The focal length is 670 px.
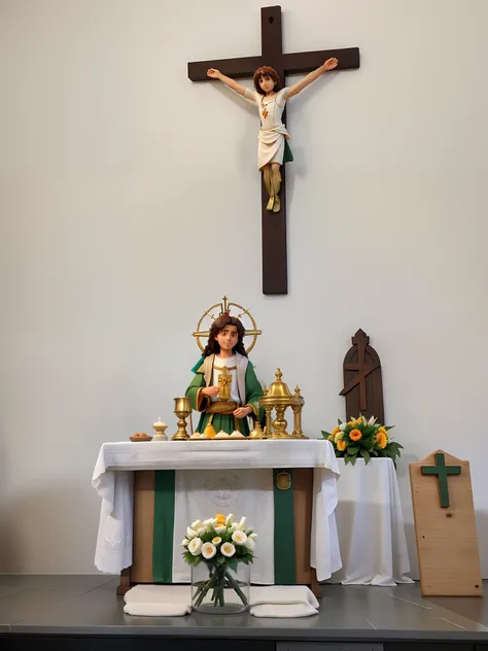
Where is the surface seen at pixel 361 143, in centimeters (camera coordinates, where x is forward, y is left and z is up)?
(551, -97, 149)

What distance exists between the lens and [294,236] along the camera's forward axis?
545cm

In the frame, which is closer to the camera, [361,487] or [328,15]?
[361,487]

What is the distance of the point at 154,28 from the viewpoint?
5.91 meters

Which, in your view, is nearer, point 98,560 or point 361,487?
point 98,560

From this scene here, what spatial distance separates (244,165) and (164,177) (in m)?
0.68

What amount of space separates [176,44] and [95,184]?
145 cm

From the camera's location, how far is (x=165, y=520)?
3.72m

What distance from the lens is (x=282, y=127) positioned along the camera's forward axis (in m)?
5.43

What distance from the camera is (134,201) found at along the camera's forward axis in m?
5.62

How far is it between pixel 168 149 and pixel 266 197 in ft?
3.14

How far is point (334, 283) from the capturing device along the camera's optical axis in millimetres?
5305

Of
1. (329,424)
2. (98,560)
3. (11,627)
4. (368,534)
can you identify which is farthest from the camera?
(329,424)

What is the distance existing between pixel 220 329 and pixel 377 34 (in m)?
3.10

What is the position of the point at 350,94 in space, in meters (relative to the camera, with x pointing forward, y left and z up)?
(5.61, -0.89, 1.93)

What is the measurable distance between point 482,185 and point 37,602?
4.31 metres

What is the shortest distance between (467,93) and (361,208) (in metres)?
1.28

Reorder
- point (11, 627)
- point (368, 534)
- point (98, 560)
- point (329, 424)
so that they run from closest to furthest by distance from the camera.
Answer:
point (11, 627)
point (98, 560)
point (368, 534)
point (329, 424)

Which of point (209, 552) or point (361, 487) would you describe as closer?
point (209, 552)

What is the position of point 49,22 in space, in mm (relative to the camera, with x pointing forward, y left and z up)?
(6016, 1738, 2715)

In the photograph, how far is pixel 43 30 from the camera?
19.7ft

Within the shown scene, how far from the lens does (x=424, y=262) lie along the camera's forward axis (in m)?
5.25

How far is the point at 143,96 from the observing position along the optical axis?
580 cm
